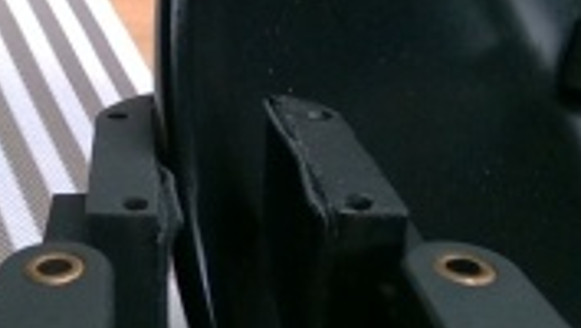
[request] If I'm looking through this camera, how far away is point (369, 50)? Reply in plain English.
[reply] Depth: 7.7 inches.
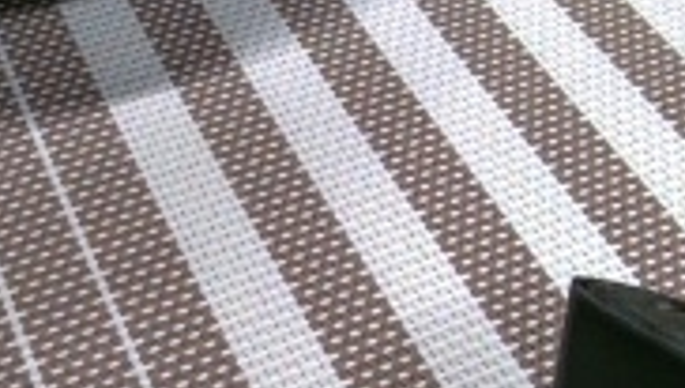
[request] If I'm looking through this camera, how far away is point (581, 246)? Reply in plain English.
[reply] Depth: 4.9 inches.
